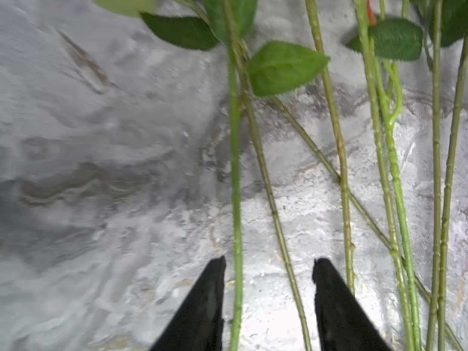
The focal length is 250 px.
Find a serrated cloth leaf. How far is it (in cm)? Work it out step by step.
Pixel: (283, 65)
Edge pixels: (248, 74), (324, 55)
Size in pixels = √((324 - 248)² + (74 - 55)²) = 78 px
Actual size ≈ 4.4 cm
Depth = focal length · actual size / size in pixels = 250 · 4.4 / 78 = 14.1 cm
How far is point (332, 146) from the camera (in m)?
0.185
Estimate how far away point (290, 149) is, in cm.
18.3
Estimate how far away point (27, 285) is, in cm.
16.4
